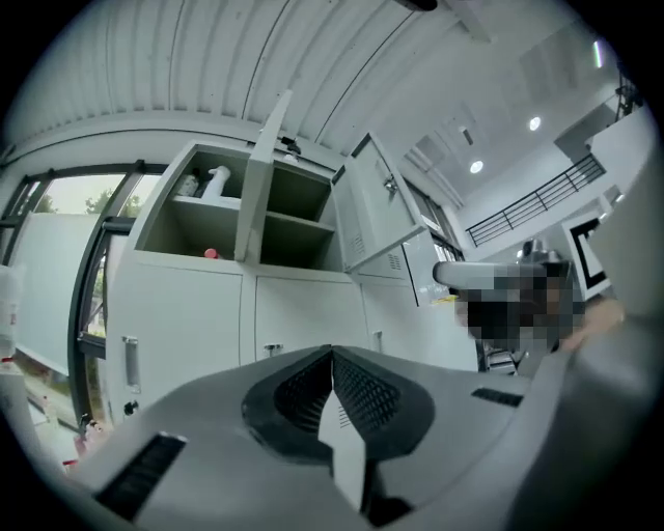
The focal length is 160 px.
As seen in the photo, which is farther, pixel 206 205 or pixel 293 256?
pixel 293 256

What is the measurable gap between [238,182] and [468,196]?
24.179 ft

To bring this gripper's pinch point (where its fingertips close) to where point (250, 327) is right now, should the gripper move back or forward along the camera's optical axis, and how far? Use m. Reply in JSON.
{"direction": "forward", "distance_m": 0.176}

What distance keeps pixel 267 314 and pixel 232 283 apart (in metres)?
0.10

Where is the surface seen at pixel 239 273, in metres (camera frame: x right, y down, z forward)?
(-0.199, 0.013, 0.313)

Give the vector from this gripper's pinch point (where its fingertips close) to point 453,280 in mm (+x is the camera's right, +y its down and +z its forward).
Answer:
(110, -41, 17)

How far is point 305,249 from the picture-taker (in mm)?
685

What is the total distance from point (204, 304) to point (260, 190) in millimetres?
251

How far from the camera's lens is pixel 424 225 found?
0.907 ft

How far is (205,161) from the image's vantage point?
0.42 metres

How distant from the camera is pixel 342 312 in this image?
0.40 metres

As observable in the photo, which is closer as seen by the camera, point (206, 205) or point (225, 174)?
point (206, 205)

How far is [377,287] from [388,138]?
4.888ft

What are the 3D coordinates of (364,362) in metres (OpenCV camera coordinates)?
(0.020, 0.056, 0.082)

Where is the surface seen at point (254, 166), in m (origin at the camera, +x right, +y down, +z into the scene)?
(-0.077, -0.102, 0.133)

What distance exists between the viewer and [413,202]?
0.30 metres

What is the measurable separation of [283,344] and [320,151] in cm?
165.7

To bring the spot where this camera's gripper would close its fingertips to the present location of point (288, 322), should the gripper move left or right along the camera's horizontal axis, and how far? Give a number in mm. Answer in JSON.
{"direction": "left", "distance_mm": 100}

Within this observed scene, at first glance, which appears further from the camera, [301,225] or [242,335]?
[301,225]

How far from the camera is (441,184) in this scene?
412.3 centimetres

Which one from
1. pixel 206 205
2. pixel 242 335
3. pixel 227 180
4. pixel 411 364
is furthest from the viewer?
pixel 227 180

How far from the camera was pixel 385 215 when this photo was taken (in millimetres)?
358

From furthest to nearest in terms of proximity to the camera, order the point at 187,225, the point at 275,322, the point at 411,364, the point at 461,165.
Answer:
the point at 461,165 > the point at 187,225 > the point at 275,322 > the point at 411,364

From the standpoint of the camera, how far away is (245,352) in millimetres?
263

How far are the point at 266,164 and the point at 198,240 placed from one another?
59.7cm

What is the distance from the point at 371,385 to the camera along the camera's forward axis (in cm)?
6.7

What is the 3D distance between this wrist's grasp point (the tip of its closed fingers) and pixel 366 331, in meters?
0.35
